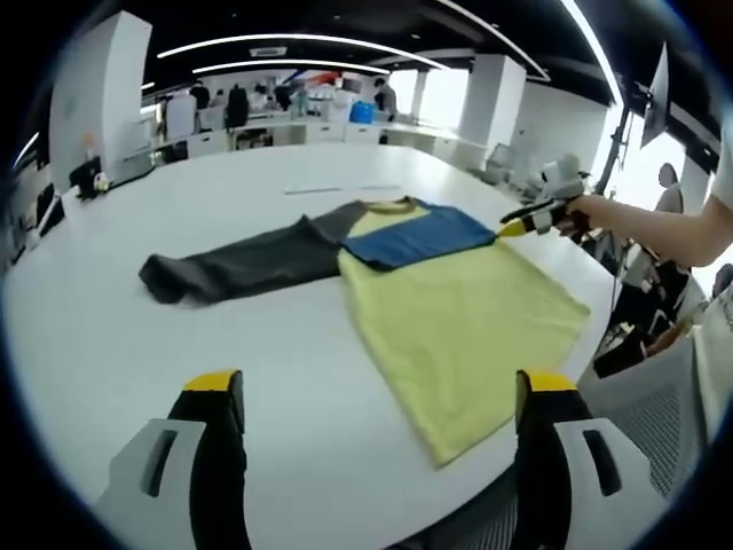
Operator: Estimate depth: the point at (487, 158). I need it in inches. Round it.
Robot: Its depth is about 123 in.
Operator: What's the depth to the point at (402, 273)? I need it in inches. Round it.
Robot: Close to 12 in.
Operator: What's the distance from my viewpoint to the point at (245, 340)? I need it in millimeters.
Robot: That's 200 mm.
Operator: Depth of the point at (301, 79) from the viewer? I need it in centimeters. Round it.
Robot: About 456 cm.
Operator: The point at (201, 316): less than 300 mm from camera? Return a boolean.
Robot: true
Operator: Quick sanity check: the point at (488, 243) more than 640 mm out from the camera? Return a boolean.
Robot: false
